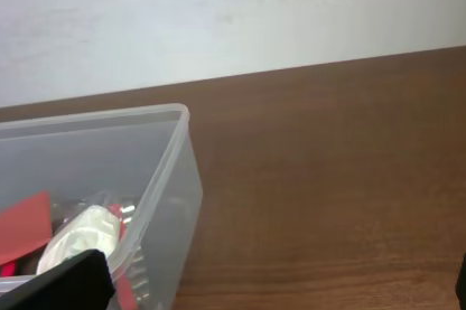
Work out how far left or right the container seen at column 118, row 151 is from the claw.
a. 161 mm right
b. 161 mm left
b
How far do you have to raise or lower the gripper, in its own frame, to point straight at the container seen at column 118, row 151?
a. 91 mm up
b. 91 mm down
b
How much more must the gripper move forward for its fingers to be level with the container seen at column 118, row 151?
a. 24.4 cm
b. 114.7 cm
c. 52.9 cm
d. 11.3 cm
a
